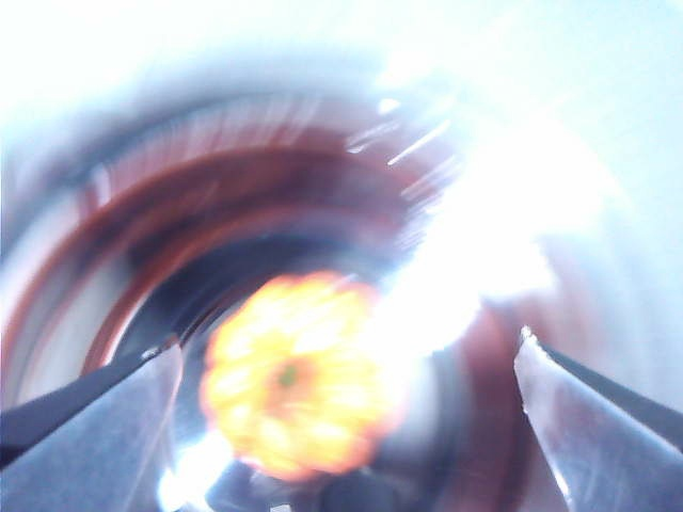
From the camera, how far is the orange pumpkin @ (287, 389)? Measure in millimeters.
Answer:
179
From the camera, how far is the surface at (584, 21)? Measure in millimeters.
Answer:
379
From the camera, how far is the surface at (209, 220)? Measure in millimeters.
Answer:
259
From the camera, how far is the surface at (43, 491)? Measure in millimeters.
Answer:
78
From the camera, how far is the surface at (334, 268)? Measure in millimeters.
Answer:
258
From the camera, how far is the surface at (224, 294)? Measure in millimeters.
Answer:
251
